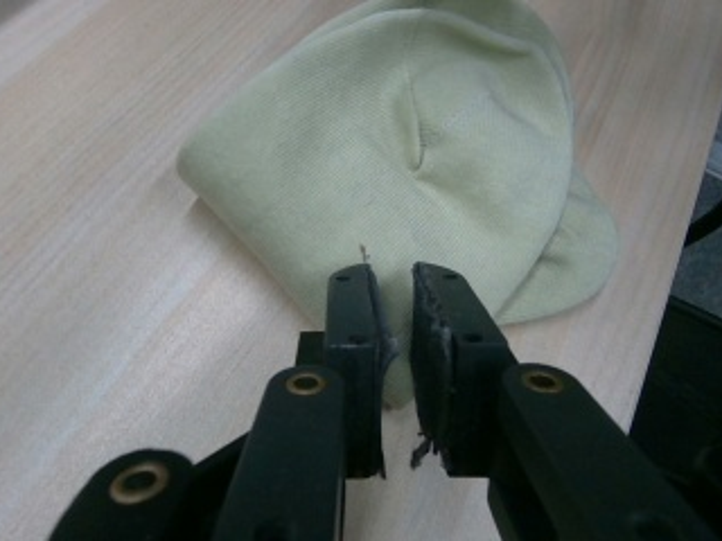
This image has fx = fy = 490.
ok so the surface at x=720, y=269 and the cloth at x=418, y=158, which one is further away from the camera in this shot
The surface at x=720, y=269
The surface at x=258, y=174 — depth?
Approximately 10.4 cm
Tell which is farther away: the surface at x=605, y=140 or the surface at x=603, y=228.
The surface at x=605, y=140
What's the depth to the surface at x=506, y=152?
Approximately 12.1 cm
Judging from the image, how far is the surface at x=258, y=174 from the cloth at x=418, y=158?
Approximately 3.8 cm
